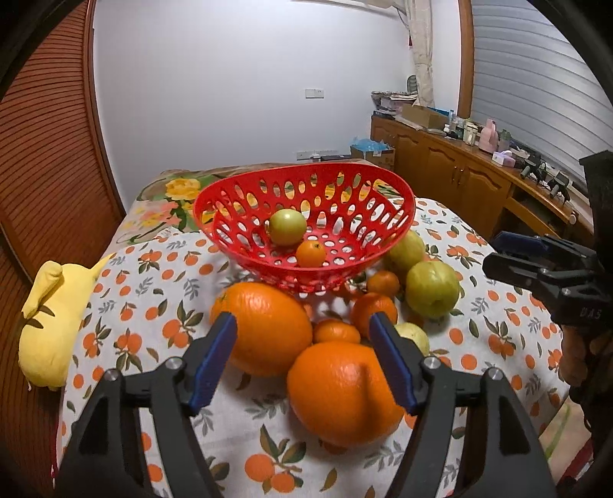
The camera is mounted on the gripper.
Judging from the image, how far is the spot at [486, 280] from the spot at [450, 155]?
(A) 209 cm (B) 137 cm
(B) 137 cm
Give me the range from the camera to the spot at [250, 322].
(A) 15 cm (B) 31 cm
(A) 15 cm
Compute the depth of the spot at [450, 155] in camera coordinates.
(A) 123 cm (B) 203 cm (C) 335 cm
(A) 123 cm
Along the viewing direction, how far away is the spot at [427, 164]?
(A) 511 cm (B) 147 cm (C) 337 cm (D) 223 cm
(B) 147 cm
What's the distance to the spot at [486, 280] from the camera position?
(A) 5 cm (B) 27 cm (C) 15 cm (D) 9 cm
(B) 27 cm
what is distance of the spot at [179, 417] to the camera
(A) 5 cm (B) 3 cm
(A) 5 cm
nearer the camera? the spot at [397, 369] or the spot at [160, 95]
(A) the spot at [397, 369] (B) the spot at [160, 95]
(A) the spot at [397, 369]
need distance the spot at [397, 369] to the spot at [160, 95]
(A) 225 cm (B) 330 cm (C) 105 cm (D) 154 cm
(A) 225 cm
